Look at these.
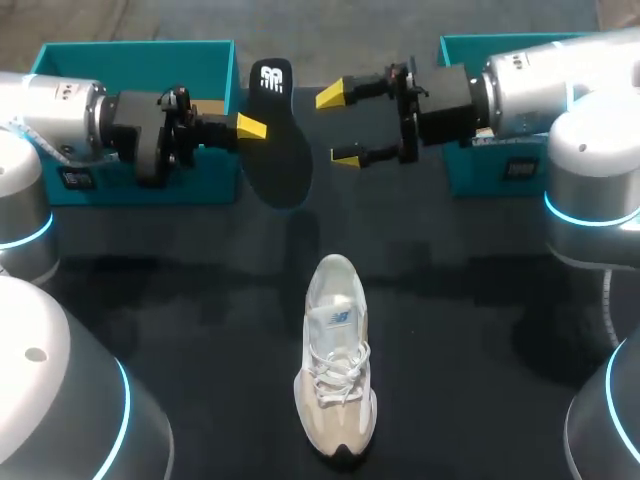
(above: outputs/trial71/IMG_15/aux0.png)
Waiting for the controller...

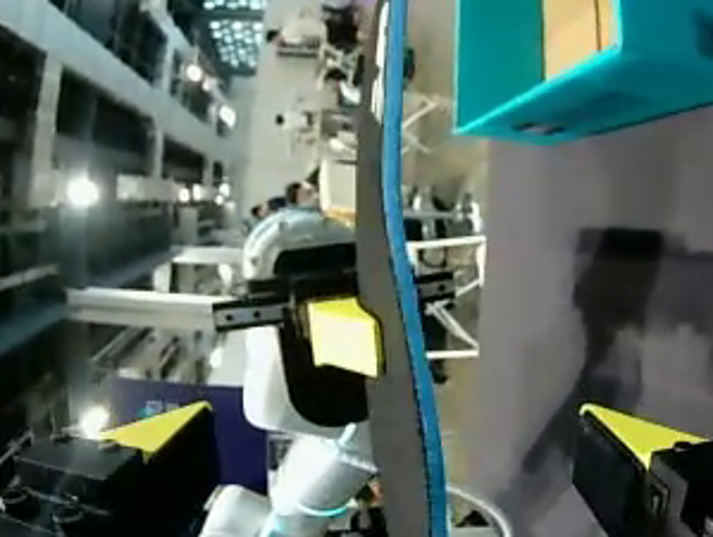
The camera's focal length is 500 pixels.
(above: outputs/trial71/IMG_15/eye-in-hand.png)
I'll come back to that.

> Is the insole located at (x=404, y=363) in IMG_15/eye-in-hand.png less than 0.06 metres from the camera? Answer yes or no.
no
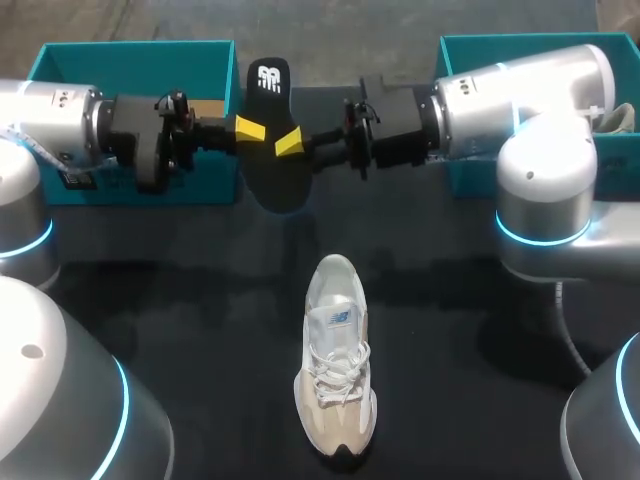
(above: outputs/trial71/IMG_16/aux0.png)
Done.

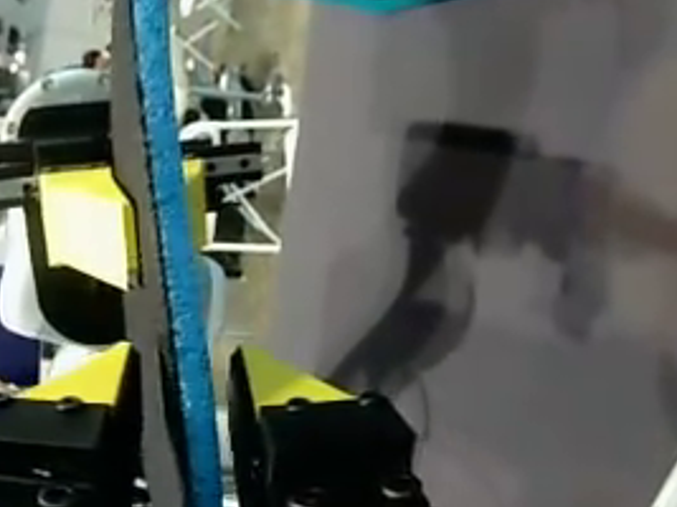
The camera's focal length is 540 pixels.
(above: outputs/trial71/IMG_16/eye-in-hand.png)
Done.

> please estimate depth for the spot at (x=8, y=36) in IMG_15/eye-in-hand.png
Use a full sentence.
The spot at (x=8, y=36) in IMG_15/eye-in-hand.png has a depth from the camera of 4.55 metres.
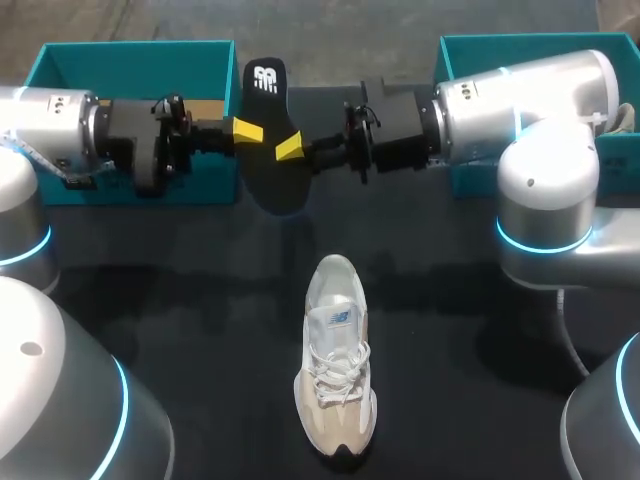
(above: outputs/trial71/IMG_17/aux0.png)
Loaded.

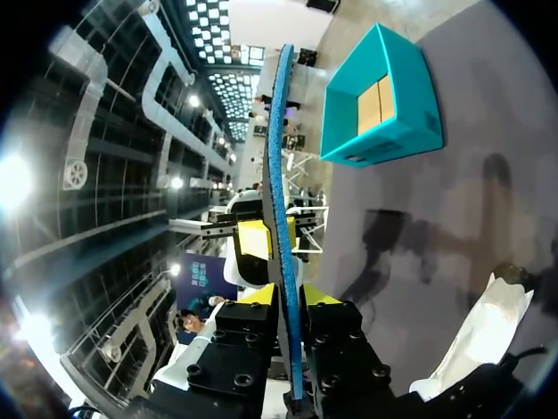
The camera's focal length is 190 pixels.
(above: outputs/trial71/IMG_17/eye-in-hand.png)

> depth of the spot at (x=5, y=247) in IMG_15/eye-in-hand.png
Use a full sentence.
The camera is separated from the spot at (x=5, y=247) in IMG_15/eye-in-hand.png by 5.28 metres.
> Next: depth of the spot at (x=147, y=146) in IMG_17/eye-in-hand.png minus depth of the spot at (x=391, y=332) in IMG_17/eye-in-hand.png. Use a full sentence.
The depth gap between the spot at (x=391, y=332) in IMG_17/eye-in-hand.png and the farther spot at (x=147, y=146) in IMG_17/eye-in-hand.png is 4.42 metres.
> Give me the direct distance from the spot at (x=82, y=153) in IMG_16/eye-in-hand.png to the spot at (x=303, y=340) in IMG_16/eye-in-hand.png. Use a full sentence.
The direct distance between the spot at (x=82, y=153) in IMG_16/eye-in-hand.png and the spot at (x=303, y=340) in IMG_16/eye-in-hand.png works out to 0.64 metres.
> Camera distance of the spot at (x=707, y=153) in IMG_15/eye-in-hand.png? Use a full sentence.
The camera's distance to the spot at (x=707, y=153) in IMG_15/eye-in-hand.png comes out to 0.36 metres.
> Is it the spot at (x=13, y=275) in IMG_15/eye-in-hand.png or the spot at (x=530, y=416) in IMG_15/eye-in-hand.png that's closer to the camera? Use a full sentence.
Of the spot at (x=13, y=275) in IMG_15/eye-in-hand.png and the spot at (x=530, y=416) in IMG_15/eye-in-hand.png, nearest the camera position is the spot at (x=530, y=416) in IMG_15/eye-in-hand.png.
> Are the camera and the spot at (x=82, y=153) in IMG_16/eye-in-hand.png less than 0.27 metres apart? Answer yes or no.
yes
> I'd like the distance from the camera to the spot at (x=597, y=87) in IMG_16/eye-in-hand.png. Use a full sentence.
The z-distance from the camera to the spot at (x=597, y=87) in IMG_16/eye-in-hand.png is 0.35 metres.
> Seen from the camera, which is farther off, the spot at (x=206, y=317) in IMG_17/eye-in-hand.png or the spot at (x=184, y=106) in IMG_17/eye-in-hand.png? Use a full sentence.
Of the spot at (x=206, y=317) in IMG_17/eye-in-hand.png and the spot at (x=184, y=106) in IMG_17/eye-in-hand.png, the more remote from the camera is the spot at (x=184, y=106) in IMG_17/eye-in-hand.png.
